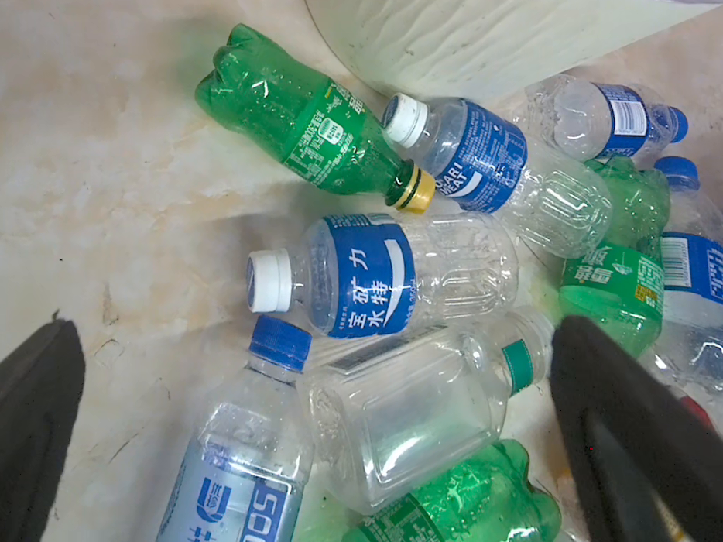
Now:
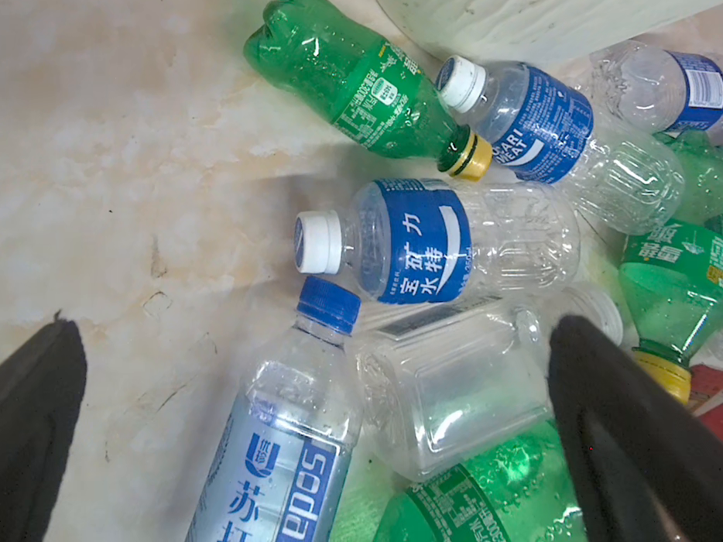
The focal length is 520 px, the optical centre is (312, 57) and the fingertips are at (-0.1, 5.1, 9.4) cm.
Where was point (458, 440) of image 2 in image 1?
[407, 469]
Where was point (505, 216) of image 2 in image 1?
[449, 246]
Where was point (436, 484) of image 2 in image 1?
[387, 516]
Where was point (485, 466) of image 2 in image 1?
[436, 494]
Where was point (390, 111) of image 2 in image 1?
[336, 150]
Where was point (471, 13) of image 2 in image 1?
[411, 54]
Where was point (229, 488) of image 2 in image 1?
[181, 535]
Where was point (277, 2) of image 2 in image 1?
[227, 47]
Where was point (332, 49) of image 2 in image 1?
[280, 91]
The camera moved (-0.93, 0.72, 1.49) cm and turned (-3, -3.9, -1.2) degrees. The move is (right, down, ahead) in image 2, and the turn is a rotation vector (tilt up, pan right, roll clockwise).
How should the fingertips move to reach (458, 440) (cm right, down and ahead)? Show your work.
In image 1: (407, 469)
Lens distortion: small
Without the rotation = (407, 469) rotated by (3, 3.9, 1.2) degrees = (431, 434)
Disparity in x = 431 - 458 = -27 px
Pixels from centre = 431 - 312 = 119 px
Depth = (focal length * move right - pixels from centre * move ahead) / disparity = (520 * (-0.93) - 119 * 1.49) / (-27) = (-483.6 - 177.31) / (-27) = -660.91 / (-27) = 24.5 cm
Right of the camera: about 6.9 cm
Down from the camera: about 16.9 cm
Offset = (right, down, depth) - fingertips = (6.9, 16.9, 24.5) - (-0.1, 5.1, 9.4) = (7.0, 11.8, 15.1) cm
Would the fingertips close on that exact spot? no
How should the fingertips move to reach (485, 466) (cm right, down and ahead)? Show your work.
In image 1: (436, 494)
Lens distortion: small
Without the rotation = (436, 494) rotated by (3, 3.9, 1.2) degrees = (459, 459)
Disparity in x = 459 - 485 = -26 px
Pixels from centre = 459 - 312 = 147 px
Depth = (focal length * move right - pixels from centre * move ahead) / disparity = (520 * (-0.93) - 147 * 1.49) / (-26) = (-483.6 - 219.03) / (-26) = -702.63 / (-26) = 27.0 cm
Right of the camera: about 9.0 cm
Down from the camera: about 19.9 cm
Offset = (right, down, depth) - fingertips = (9.0, 19.9, 27.0) - (-0.1, 5.1, 9.4) = (9.1, 14.8, 17.6) cm
Would the fingertips close on that exact spot? no
